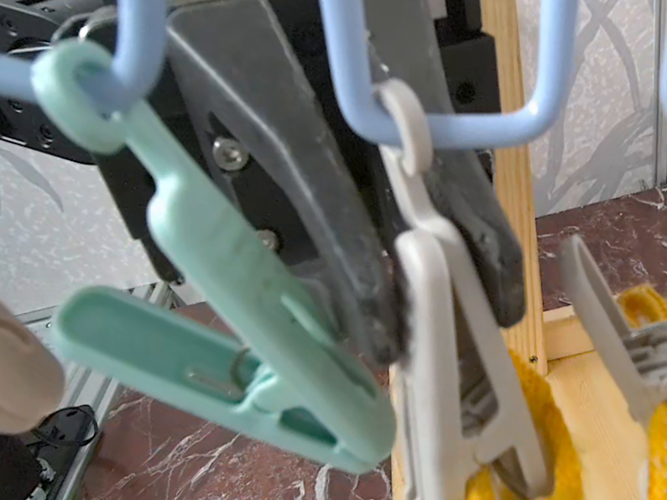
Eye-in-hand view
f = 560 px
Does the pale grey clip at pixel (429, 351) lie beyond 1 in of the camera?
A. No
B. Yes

B

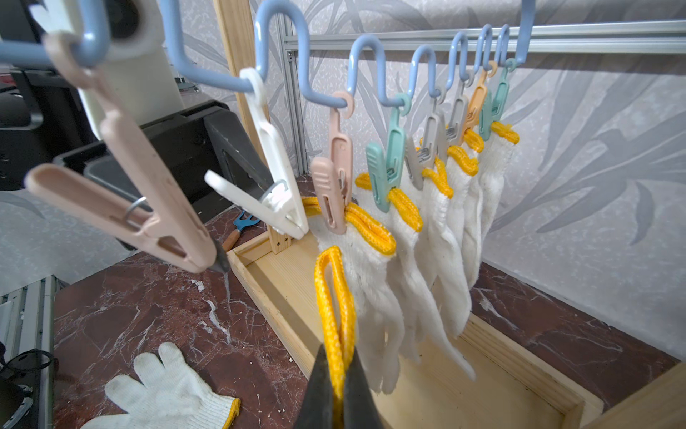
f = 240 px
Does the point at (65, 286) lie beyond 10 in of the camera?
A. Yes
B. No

A

